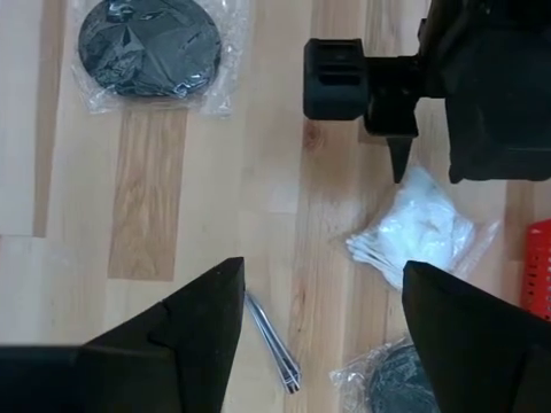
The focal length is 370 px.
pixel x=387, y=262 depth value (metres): 0.274
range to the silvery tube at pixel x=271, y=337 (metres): 0.275
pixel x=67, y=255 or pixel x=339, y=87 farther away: pixel x=67, y=255
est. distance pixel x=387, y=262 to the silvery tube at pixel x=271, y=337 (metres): 0.103
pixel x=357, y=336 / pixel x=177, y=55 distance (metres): 0.246
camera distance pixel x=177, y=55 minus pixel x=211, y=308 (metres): 0.186
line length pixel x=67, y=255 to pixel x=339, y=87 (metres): 0.217
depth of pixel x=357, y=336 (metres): 0.286
